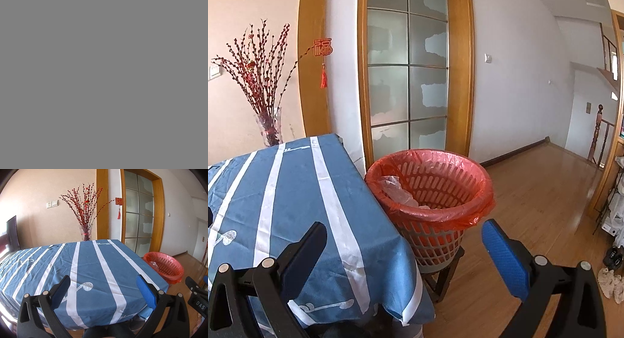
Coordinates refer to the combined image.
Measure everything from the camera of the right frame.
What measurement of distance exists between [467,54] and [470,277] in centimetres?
169.0

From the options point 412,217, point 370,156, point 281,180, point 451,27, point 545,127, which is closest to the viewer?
point 412,217

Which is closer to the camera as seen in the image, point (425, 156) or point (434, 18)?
point (425, 156)

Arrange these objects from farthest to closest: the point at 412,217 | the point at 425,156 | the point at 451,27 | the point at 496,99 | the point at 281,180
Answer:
the point at 496,99
the point at 451,27
the point at 425,156
the point at 281,180
the point at 412,217

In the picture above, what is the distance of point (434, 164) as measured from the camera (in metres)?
0.55

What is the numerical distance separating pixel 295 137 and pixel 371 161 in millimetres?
549

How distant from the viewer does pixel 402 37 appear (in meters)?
1.28

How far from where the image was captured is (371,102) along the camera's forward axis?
4.593 feet

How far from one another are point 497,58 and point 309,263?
6.956 ft

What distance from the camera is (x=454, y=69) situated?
5.167 ft

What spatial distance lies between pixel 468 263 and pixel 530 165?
1852mm

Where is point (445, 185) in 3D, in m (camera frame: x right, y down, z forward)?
(0.089, 0.051, 0.558)

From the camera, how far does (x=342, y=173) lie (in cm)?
39.3

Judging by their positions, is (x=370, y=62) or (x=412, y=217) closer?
(x=412, y=217)

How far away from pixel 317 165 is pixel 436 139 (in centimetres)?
159.6

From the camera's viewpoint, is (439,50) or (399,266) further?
(439,50)

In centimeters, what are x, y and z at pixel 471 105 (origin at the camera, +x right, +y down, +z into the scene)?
(51.0, -57.1, 158.3)

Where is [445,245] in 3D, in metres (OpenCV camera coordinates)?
(0.066, 0.169, 0.387)

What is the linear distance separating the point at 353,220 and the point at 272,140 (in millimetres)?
643

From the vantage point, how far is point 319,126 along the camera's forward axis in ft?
3.20

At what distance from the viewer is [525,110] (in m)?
2.22

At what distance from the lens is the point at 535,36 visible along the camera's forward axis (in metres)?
1.81

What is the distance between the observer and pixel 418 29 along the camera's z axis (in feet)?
4.30
